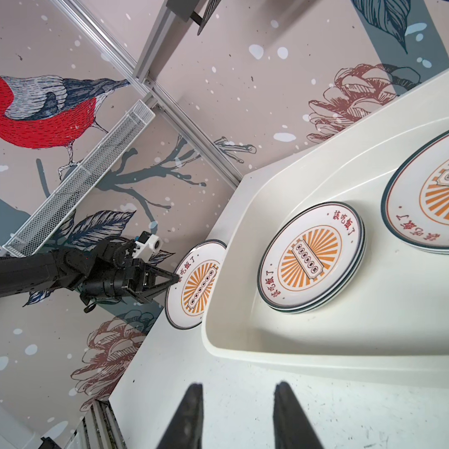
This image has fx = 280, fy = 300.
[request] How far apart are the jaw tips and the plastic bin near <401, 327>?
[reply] 254 mm.
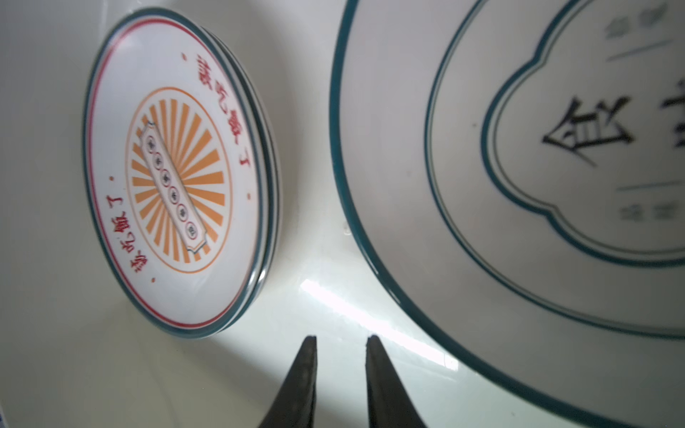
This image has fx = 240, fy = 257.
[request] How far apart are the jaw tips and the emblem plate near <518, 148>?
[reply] 92 mm.
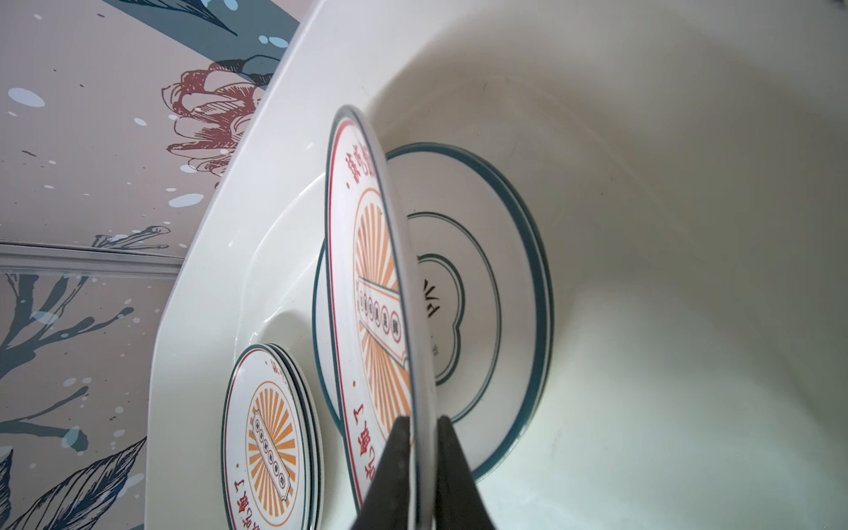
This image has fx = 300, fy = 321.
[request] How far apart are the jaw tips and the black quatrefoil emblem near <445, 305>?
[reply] 70 mm.
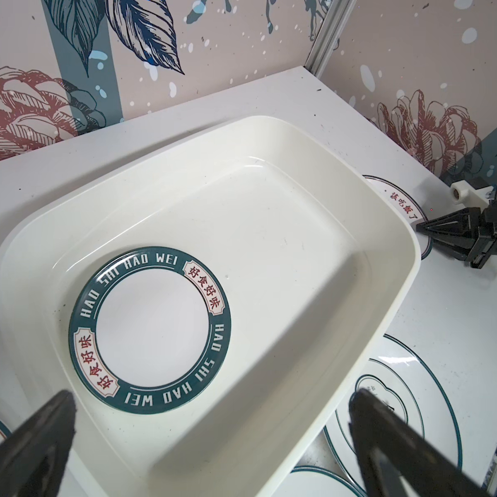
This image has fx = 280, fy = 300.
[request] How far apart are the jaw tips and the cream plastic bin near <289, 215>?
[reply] 410 mm.
